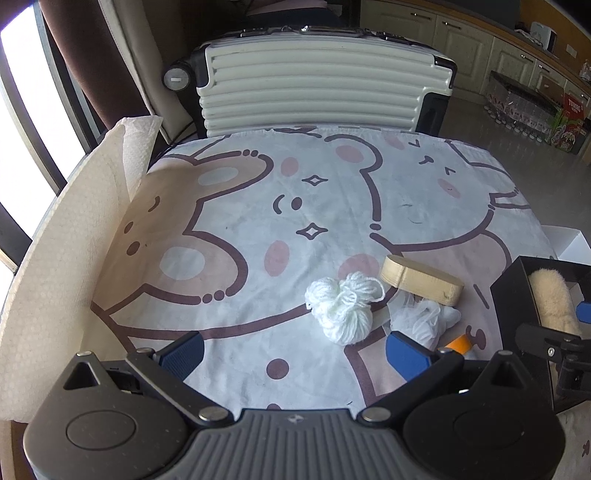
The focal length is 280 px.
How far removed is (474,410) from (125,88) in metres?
0.554

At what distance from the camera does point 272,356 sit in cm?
25.6

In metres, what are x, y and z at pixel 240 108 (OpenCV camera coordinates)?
(-0.099, -0.293, 0.434)

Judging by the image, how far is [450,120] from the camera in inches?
35.53

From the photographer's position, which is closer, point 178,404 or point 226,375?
point 178,404

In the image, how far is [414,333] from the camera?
222 millimetres

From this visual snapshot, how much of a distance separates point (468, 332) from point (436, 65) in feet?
1.472

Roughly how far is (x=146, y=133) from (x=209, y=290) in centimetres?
27.6

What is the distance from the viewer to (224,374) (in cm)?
24.7

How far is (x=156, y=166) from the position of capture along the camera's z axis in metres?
0.448

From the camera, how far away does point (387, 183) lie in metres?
0.386

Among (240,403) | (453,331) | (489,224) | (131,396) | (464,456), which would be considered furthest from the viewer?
(489,224)

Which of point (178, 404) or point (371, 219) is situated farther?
point (371, 219)

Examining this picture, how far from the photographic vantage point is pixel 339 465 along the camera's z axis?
0.146 feet

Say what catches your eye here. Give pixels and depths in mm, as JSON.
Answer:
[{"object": "white yarn ball", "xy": [341, 308], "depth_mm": 242}, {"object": "bear-print cloth", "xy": [280, 207], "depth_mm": 362}, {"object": "white ribbed suitcase", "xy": [314, 79], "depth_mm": 391}, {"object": "oval wooden block", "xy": [421, 282], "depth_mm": 252}]

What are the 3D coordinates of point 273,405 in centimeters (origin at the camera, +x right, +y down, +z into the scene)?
(-1.9, 12.4, 23.0)

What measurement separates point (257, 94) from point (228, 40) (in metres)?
0.126

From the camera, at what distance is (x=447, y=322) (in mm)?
241
